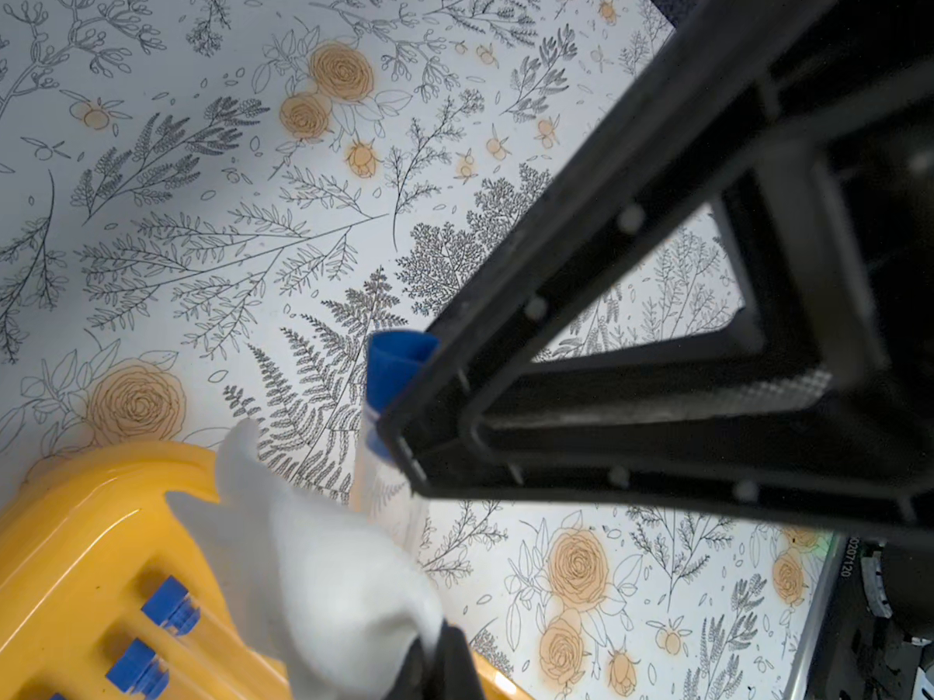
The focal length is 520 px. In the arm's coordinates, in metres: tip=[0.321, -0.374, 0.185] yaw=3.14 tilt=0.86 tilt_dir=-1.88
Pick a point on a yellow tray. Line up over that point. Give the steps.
Yellow tray: at (26, 617)
Spot straight below the gripper: (305, 591)
Error right in the picture ~ -0.105 m
Error up in the picture ~ -0.006 m
Picture right, in the arm's axes = (cos(yaw), sin(yaw)) = (cos(3.14), sin(3.14)) = (-1.000, 0.002)
Picture up, in the arm's axes = (-sin(yaw), cos(yaw)) = (-0.002, -1.000)
Move = error right * picture right + error up * picture up = -0.105 * (-1.000, 0.002) + (-0.006) * (-0.002, -1.000) = (0.105, 0.006) m
New position = tip + move = (0.321, -0.374) + (0.105, 0.006) = (0.426, -0.368) m
Distance to move = sqrt(0.105**2 + 0.006**2) = 0.105 m
Lined up to begin with (within 0.02 m)? 0.105 >= 0.02, so no
